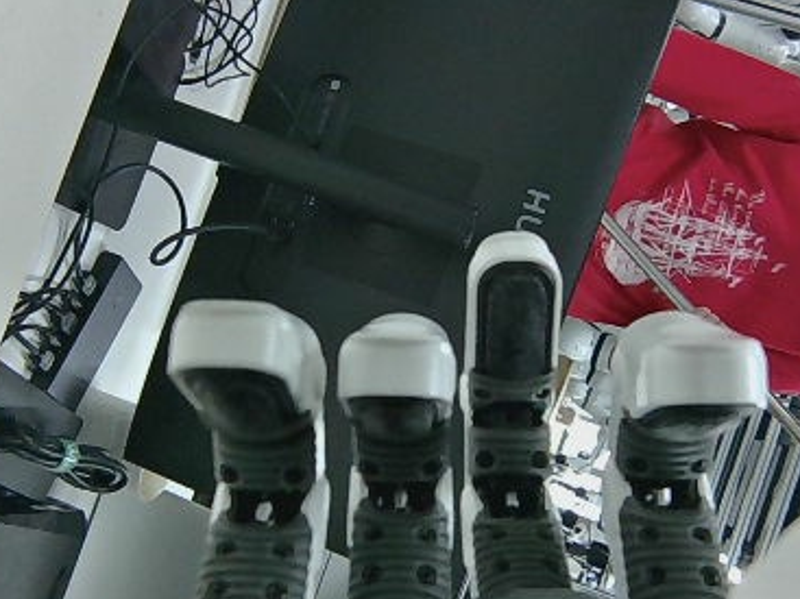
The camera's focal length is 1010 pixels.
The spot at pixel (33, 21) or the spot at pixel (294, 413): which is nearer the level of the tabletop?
The spot at pixel (33, 21).
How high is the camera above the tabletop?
Around 37.5 centimetres.
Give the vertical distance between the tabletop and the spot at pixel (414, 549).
Around 35.5 centimetres.
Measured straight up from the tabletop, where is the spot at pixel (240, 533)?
Around 32.8 centimetres.
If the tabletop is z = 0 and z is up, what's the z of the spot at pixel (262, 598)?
Around 33.7 centimetres.
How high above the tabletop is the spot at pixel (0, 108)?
Around 0.0 centimetres.
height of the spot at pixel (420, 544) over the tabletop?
Around 35.6 centimetres.
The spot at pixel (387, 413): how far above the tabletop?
Around 34.3 centimetres.
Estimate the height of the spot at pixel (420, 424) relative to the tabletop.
Around 34.9 centimetres.
